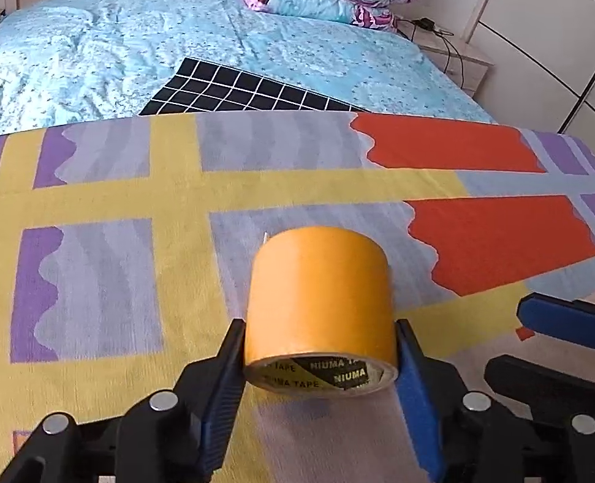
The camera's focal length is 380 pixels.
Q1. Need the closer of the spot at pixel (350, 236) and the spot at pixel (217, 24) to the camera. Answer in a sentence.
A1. Of the spot at pixel (350, 236) and the spot at pixel (217, 24), the one in front from the camera's view is the spot at pixel (350, 236).

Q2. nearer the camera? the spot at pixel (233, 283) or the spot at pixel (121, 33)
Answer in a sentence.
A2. From the camera's viewpoint, the closer of the spot at pixel (233, 283) and the spot at pixel (121, 33) is the spot at pixel (233, 283).

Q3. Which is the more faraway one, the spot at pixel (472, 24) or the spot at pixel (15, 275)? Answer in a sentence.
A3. Measured from the camera, the farther of the spot at pixel (472, 24) and the spot at pixel (15, 275) is the spot at pixel (472, 24).

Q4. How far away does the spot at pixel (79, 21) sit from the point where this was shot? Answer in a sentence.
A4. From the lens, the spot at pixel (79, 21) is about 890 mm away.

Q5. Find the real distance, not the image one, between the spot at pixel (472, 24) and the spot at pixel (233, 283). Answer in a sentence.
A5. distance from the spot at pixel (472, 24) to the spot at pixel (233, 283) is roughly 2313 mm

